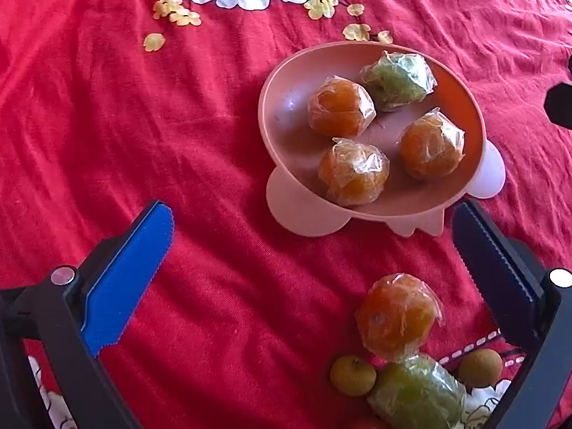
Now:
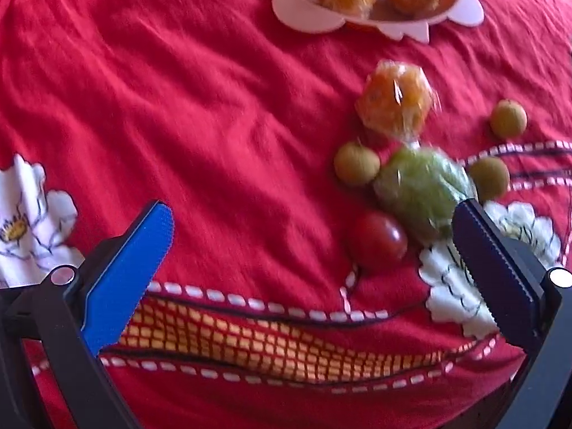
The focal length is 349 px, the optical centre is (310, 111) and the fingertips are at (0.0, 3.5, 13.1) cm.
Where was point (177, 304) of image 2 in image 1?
out of view
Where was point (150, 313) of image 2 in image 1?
out of view
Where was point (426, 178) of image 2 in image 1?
[420, 401]
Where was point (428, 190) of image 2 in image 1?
[419, 410]
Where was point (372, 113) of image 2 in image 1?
[373, 336]
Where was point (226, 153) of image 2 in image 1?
[221, 380]
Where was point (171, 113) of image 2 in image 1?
[160, 334]
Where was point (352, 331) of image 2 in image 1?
out of view
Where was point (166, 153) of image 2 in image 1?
[158, 378]
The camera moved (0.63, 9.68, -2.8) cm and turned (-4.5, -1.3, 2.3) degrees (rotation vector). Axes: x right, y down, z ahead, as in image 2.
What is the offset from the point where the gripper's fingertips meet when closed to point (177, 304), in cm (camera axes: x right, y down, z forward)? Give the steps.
Same point in image 1: out of view, so can't triangulate
Estimated depth ≈ 12.3 cm
Right of the camera ≈ -5.6 cm
Down from the camera ≈ 8.2 cm
From the fingertips = (right, down, depth) − fingertips = (-5.6, 8.2, 12.3) − (0.0, 3.5, 13.1) = (-5.6, 4.7, -0.8) cm
Would closing now pinch that exact spot? no
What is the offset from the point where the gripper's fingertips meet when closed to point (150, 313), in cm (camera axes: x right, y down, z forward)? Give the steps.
Same point in image 1: out of view, so can't triangulate
Estimated depth ≈ 12.1 cm
Right of the camera ≈ -6.9 cm
Down from the camera ≈ 8.8 cm
From the fingertips = (right, down, depth) − fingertips = (-6.9, 8.8, 12.1) − (0.0, 3.5, 13.1) = (-6.9, 5.3, -1.0) cm
Would closing now pinch that exact spot? no
